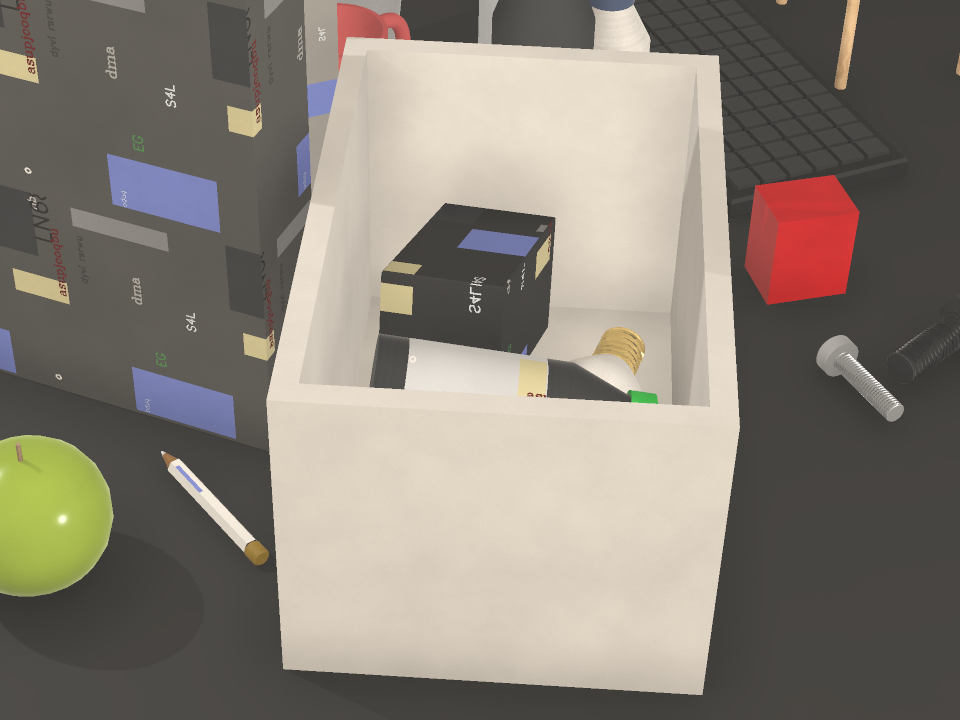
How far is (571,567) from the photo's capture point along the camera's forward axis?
89.7 centimetres

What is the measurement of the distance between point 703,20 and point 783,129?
0.14m

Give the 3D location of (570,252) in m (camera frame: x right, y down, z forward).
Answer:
(0.052, -0.062, 1.142)

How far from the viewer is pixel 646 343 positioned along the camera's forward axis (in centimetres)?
114.4

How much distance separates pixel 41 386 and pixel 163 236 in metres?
0.15

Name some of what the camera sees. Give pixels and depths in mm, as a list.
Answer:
- bolt [846,365]: 1113 mm
- box [472,280]: 1004 mm

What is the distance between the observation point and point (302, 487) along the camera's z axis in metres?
0.88

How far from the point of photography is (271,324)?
3.349 feet

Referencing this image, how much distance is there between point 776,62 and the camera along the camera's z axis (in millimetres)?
1357

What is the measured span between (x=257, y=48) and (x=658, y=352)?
330 mm

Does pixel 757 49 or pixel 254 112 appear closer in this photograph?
pixel 254 112

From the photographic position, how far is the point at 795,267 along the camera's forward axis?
1166 millimetres

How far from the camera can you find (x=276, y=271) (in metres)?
1.01

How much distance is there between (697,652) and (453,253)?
0.822ft

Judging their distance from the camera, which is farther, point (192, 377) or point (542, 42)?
point (542, 42)

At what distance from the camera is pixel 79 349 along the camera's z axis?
1.08m

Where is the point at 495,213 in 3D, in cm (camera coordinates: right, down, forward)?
(0.9, -8.1, 110.7)

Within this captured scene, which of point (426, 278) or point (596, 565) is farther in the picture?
point (426, 278)
